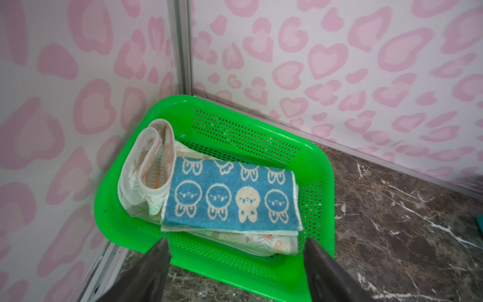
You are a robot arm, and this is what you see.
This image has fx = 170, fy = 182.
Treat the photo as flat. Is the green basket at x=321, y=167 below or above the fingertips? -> Above.
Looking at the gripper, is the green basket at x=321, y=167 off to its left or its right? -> Right.
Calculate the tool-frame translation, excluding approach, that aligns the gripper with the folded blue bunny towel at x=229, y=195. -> 0.007 metres left; 0.138 metres down.
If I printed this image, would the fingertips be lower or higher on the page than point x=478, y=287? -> Higher.
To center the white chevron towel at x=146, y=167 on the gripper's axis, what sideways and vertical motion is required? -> 0.136 metres left; 0.054 metres down.
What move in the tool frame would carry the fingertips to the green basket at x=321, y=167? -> 0.181 metres right; 0.097 metres down; 0.231 metres forward.
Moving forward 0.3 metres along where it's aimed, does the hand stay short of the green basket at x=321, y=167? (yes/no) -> No.
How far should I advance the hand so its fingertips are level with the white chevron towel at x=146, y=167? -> 0.167 metres.
